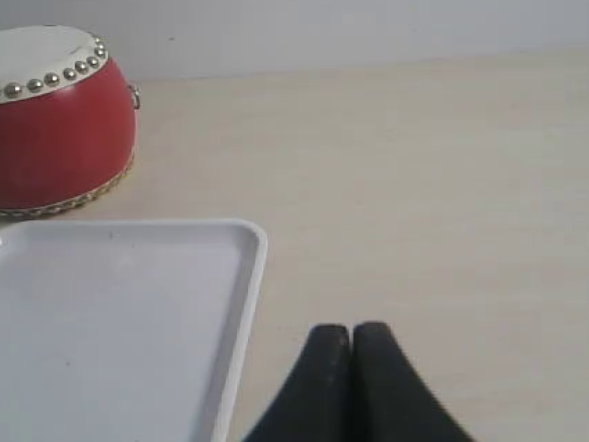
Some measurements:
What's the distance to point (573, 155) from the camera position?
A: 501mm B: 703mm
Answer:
A
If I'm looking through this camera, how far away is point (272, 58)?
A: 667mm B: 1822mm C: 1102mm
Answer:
A
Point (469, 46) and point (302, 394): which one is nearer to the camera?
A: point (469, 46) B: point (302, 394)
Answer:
B
